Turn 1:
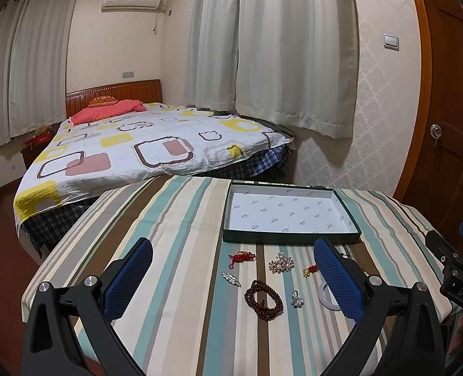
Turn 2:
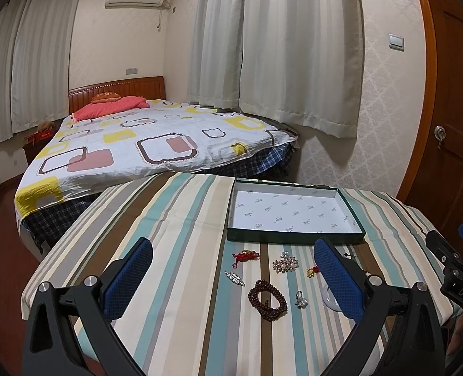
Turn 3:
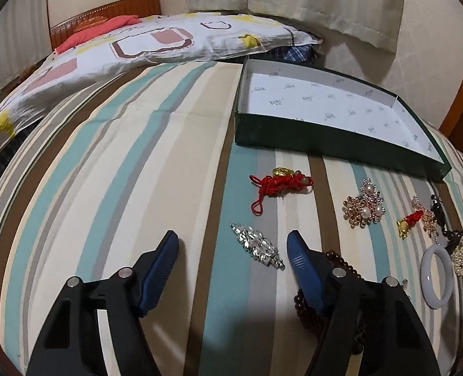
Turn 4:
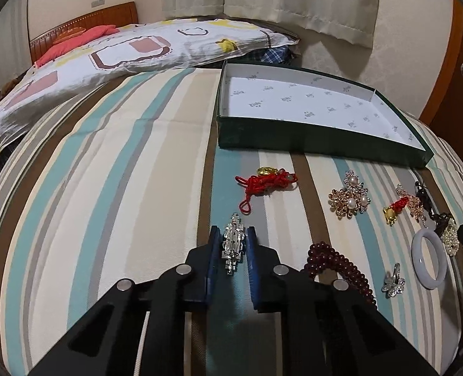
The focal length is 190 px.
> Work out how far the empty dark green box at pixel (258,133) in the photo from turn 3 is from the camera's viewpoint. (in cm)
16.9cm
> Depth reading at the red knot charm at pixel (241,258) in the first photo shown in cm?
36.2cm
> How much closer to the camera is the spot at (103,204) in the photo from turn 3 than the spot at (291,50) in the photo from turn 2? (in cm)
73.5cm
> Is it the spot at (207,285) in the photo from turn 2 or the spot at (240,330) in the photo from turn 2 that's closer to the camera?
The spot at (240,330) in the photo from turn 2
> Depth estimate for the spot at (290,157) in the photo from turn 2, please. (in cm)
125.6cm
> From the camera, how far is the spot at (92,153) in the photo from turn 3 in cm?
17.1cm
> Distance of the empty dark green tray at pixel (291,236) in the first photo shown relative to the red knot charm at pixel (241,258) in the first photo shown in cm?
11.7cm
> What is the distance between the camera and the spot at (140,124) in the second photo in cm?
110.8cm
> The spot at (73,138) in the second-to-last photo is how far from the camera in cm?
18.9cm
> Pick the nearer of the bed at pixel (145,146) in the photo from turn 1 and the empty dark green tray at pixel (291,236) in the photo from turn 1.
The empty dark green tray
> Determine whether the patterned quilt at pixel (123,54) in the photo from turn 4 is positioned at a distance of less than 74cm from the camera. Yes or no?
Yes
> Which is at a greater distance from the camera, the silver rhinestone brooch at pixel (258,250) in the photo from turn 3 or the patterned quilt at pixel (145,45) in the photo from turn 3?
The patterned quilt
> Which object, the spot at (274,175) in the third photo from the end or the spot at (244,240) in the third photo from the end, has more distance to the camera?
The spot at (274,175) in the third photo from the end
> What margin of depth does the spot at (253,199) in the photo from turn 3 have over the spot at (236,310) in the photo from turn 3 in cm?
4.8cm
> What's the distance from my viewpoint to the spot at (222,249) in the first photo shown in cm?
38.9cm
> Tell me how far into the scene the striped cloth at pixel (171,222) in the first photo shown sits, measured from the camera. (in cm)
45.1cm
